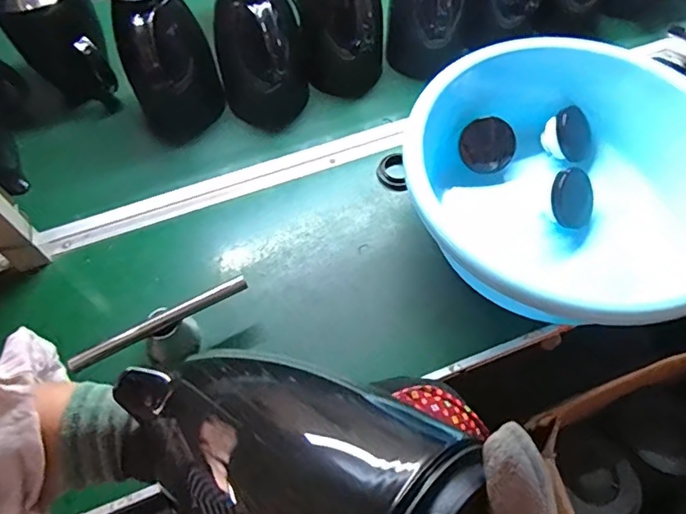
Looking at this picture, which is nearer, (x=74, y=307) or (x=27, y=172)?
(x=74, y=307)

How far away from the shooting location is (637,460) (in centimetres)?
67.1

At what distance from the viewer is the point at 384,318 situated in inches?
25.77

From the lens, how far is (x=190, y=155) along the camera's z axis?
769mm

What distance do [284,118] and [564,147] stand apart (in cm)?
41.0

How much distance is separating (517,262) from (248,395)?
18.48 inches

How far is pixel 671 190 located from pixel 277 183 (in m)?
0.522

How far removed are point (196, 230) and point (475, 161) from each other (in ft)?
1.393

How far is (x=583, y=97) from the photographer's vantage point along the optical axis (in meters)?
0.699

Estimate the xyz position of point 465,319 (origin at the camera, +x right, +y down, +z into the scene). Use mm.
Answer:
(146, 74, 642)

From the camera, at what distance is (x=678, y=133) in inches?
26.04

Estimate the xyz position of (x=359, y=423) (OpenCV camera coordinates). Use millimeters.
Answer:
(10, 106, 348)

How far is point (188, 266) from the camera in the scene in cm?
68.2

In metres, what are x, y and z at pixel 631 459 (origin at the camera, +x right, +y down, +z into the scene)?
(0.357, 0.250, 0.672)

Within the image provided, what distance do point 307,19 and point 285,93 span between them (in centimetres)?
11.3

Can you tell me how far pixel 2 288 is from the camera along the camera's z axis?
0.662m

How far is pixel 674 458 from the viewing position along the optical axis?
0.662 m

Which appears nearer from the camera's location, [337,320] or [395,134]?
[337,320]

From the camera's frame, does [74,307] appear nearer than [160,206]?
Yes

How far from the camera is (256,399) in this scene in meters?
0.345

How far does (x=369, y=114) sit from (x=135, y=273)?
0.403 meters
